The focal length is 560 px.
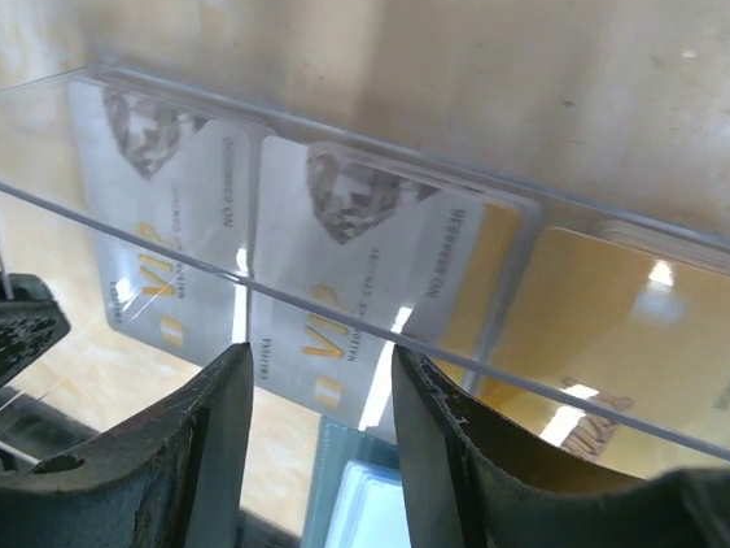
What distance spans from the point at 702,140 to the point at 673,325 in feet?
0.12

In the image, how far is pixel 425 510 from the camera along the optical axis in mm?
98

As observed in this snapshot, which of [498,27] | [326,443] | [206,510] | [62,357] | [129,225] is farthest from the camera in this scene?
[62,357]

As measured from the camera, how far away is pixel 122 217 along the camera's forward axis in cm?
15.8

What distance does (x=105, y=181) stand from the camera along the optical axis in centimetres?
15.5

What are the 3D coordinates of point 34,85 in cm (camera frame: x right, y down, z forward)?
(-9.8, -5.6, 16.0)

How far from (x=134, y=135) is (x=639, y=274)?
0.408 ft

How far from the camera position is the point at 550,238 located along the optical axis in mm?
119

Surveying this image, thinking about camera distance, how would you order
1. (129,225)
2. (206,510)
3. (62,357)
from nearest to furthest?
1. (206,510)
2. (129,225)
3. (62,357)

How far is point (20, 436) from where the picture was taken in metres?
0.28

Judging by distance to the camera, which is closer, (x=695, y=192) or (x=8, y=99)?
(x=695, y=192)

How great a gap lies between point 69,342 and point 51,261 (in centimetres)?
4.2

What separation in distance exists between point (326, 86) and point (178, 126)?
3.9 cm

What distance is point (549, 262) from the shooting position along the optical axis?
0.12 m

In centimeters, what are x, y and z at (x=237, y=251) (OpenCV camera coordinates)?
(-3.5, -0.6, 15.0)

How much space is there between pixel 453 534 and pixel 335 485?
5.13 inches

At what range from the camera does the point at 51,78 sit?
0.16 meters

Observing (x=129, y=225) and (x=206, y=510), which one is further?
(x=129, y=225)

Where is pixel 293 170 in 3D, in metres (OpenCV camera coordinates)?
(-0.017, -0.025, 0.134)

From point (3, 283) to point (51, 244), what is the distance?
52 mm

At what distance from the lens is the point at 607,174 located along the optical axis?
0.394 ft

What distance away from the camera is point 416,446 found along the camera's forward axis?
10.9 centimetres
